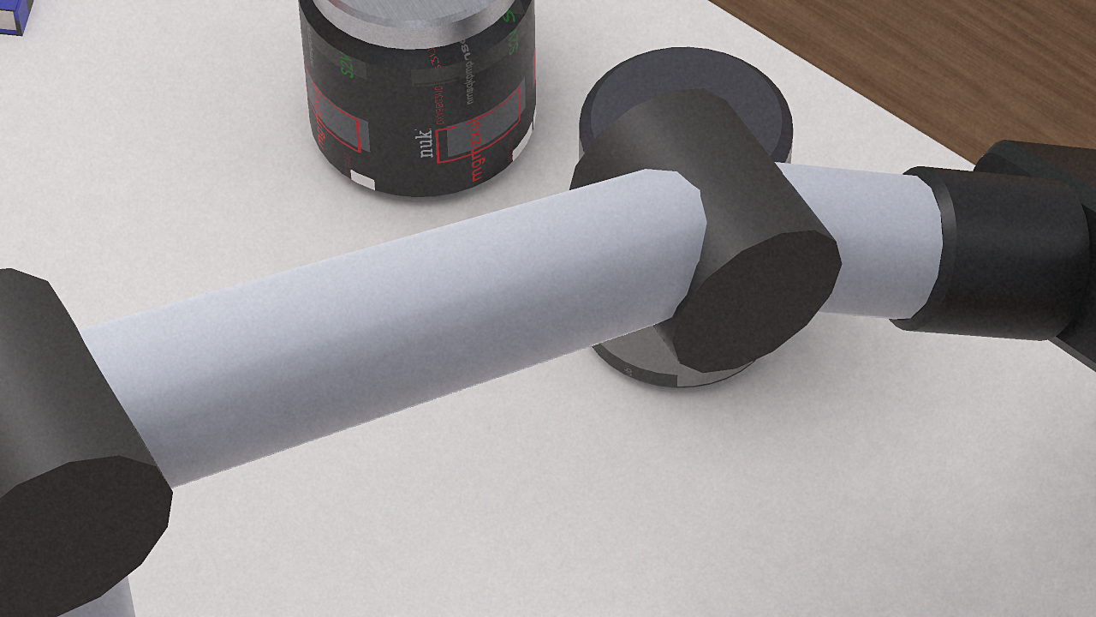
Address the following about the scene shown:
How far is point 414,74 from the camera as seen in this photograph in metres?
1.186

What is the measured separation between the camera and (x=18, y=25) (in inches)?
51.00

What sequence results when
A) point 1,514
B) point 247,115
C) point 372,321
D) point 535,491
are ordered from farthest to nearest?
point 247,115 > point 535,491 > point 372,321 > point 1,514

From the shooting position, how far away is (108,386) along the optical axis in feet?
2.561

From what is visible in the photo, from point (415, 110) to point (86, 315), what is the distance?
14.5 centimetres

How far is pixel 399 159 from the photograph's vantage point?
1.224 meters

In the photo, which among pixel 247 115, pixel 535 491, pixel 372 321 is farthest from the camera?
pixel 247 115

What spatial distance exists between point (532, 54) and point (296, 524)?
8.01 inches

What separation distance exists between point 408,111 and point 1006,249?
0.931ft

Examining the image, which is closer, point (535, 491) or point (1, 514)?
point (1, 514)

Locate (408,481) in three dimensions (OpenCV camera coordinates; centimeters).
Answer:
(-5.0, 6.2, 116.8)

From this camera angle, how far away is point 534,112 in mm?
1259

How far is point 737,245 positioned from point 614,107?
19.2 cm

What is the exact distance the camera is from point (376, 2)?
3.861 feet

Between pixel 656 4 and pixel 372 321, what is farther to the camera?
pixel 656 4

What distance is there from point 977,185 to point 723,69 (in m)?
0.157

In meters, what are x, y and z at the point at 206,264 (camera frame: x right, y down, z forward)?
(-0.128, -0.017, 1.229)

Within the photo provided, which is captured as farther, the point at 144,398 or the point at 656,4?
the point at 656,4

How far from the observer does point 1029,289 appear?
1006mm

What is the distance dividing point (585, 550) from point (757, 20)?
1202mm

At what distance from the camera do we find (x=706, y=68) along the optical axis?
114.0 cm

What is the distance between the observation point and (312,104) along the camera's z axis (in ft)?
4.065

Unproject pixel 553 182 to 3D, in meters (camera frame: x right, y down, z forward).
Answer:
(0.002, -0.048, 1.252)
